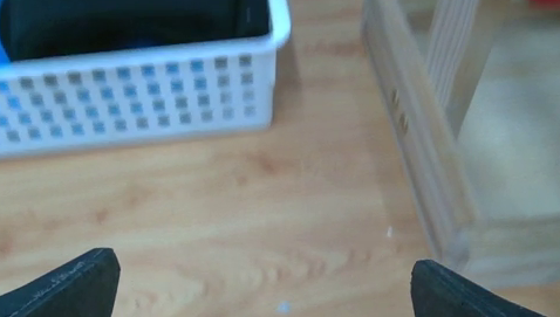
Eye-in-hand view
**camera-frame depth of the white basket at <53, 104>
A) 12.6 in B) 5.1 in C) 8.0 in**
A

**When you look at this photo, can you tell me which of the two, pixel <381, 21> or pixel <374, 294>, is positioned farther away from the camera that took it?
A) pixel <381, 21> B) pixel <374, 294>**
A

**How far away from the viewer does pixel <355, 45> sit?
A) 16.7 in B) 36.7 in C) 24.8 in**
A

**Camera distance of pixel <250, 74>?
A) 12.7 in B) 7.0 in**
A

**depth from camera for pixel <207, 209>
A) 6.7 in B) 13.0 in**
B

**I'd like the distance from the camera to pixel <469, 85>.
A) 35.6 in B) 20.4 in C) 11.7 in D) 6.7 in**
C

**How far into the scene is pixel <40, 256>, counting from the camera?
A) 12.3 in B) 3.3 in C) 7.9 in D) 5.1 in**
A

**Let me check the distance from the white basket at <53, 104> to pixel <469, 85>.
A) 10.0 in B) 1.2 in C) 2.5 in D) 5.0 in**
A

